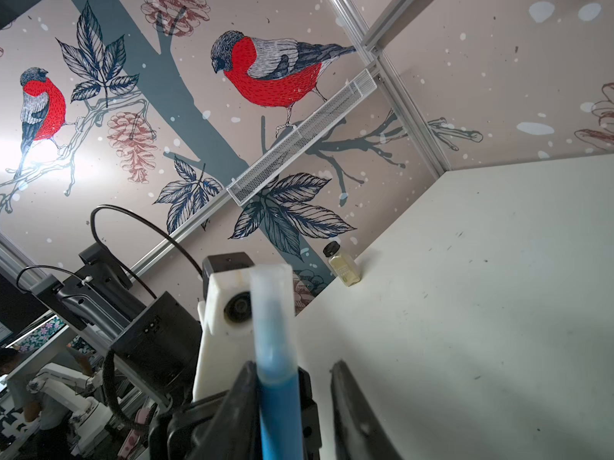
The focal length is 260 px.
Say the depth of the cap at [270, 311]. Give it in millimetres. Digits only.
90
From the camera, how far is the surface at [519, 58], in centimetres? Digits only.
49.9
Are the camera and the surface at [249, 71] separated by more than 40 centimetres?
Yes.
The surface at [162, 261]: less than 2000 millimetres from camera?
Yes.
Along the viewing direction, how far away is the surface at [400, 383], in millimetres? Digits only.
378
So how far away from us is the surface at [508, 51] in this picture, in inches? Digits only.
20.0
